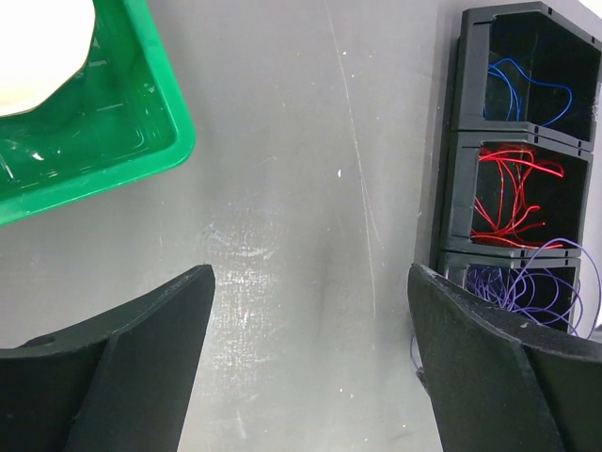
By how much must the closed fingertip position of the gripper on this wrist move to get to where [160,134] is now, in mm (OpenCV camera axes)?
(-89, -75, 72)

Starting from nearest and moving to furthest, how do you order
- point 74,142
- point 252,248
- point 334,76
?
point 74,142 → point 252,248 → point 334,76

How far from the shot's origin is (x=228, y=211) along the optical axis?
28.5 cm

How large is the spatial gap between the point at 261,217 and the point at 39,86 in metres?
0.187

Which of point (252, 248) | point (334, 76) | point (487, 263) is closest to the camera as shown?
point (252, 248)

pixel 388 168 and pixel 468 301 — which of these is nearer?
pixel 468 301

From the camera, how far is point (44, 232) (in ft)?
0.744

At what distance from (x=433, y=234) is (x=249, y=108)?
0.239 meters

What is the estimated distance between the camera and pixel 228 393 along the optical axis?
299 mm

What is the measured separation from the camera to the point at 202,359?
0.938ft

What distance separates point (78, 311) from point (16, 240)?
0.057 meters

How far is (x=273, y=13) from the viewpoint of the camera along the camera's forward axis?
289mm

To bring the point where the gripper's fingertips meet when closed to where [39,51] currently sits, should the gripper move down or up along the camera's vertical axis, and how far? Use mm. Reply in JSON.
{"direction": "up", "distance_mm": 80}

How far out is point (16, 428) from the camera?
0.056m

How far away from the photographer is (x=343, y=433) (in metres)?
0.366

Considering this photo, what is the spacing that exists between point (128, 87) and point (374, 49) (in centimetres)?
22.2

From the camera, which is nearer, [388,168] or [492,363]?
[492,363]

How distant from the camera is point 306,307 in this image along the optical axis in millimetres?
330

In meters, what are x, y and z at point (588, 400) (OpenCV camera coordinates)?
(0.041, 0.026, 0.053)

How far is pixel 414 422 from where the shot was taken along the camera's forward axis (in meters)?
0.419

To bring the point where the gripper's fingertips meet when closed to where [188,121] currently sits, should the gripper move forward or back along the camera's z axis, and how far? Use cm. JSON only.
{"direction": "forward", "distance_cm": 5.4}

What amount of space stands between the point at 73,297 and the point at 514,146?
39.9 centimetres

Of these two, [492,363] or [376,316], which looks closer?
[492,363]

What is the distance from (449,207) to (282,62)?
0.212m

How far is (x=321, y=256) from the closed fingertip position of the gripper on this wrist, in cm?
18.4

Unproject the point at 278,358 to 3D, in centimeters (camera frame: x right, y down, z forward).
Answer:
(-2.4, 11.5, 32.1)

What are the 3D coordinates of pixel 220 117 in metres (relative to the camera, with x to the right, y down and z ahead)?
(-0.064, -0.082, 0.276)
